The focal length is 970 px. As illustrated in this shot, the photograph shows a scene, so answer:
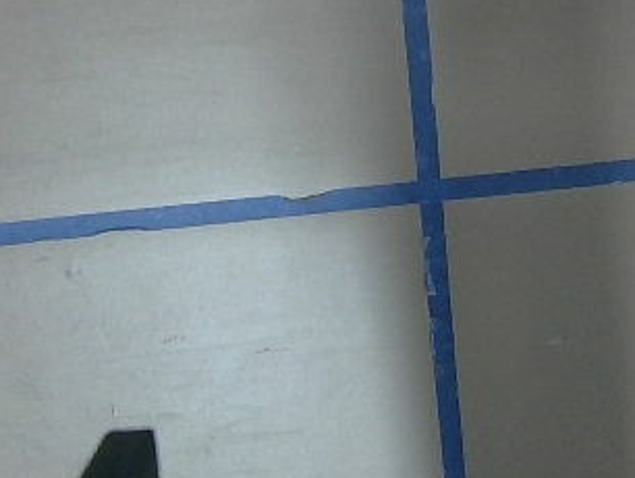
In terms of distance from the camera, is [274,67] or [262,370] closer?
[274,67]

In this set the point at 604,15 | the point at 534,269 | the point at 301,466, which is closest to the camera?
the point at 604,15

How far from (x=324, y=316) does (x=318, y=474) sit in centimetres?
7.6

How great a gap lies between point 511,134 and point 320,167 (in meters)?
0.081

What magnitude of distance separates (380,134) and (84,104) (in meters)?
0.124

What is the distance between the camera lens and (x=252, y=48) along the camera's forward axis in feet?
1.309

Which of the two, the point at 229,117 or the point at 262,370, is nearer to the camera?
the point at 229,117

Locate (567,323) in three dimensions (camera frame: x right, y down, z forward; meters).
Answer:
(0.109, 0.037, 0.420)

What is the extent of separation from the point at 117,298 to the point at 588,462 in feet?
0.732

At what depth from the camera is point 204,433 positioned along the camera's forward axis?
445 millimetres

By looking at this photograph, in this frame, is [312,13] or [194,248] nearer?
[312,13]

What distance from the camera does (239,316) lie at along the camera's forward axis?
43.0 cm

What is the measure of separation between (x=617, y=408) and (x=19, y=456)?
0.891 feet

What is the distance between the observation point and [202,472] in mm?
450

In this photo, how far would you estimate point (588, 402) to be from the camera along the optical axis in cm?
42.8

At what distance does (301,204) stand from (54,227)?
0.107 metres

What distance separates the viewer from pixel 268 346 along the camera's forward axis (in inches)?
17.01

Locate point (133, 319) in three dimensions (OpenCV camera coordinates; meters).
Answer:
(-0.080, 0.035, 0.433)

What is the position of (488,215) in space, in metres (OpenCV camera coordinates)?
(0.073, -0.010, 0.410)

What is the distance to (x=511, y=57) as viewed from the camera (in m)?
0.392

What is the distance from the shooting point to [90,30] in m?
0.402

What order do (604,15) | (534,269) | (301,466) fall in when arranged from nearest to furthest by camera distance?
(604,15) < (534,269) < (301,466)

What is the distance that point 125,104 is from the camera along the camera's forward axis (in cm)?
40.9
